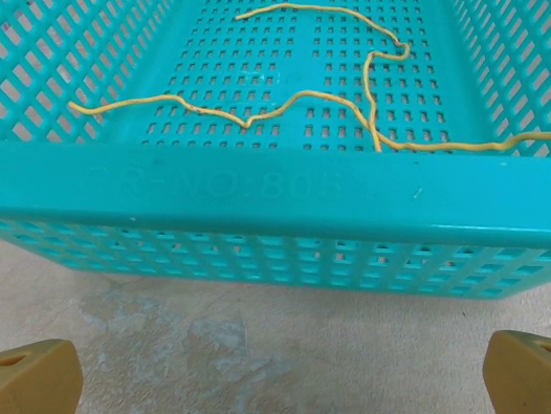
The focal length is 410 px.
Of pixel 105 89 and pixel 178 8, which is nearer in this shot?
pixel 105 89

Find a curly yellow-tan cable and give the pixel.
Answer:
[289, 101]

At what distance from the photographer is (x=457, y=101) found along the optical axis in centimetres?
22.5

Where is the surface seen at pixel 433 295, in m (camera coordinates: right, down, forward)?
(0.060, 0.034, 0.155)

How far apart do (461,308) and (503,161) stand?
0.368 feet

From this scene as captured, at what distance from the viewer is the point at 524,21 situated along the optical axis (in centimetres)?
18.5

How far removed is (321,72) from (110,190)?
0.203 meters

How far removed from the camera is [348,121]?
0.725 feet

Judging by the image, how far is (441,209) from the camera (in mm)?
63

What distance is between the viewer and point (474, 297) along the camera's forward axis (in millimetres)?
155

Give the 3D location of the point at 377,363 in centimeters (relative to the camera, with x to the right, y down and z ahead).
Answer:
(3.7, 5.7, 14.9)

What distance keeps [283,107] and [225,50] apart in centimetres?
7.9

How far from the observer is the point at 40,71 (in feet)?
0.602

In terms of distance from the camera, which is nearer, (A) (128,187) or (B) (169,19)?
(A) (128,187)

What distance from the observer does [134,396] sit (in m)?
0.147

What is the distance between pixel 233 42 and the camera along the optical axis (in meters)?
0.280

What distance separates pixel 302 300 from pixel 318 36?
0.621ft

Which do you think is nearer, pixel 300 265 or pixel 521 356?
pixel 521 356
